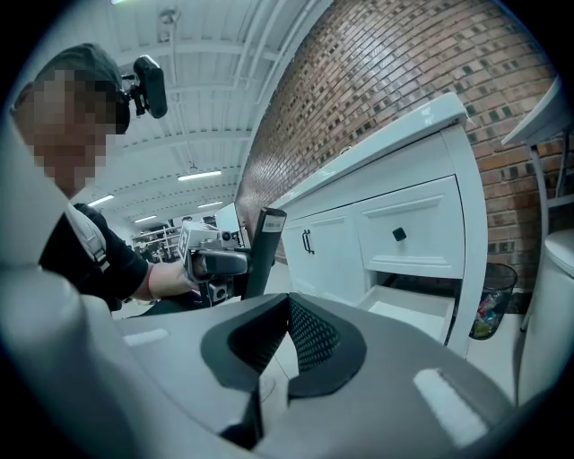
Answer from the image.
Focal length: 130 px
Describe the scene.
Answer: A wide fisheye view shows a white cabinet with an open lower drawer against a brick wall, with a mesh wastebasket beside it. On the left, a person in a cap and dark top wears a head-mounted device and holds some equipment. The ceiling is white with exposed pipes and strip lights.
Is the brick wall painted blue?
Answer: No, it's brownish-red.
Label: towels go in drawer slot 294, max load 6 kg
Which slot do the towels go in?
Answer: The towels go in drawer slot 294.
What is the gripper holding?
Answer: The gripper doesn't appear to be holding anything.
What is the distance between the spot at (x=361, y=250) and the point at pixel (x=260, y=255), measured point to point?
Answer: 37.6 centimeters
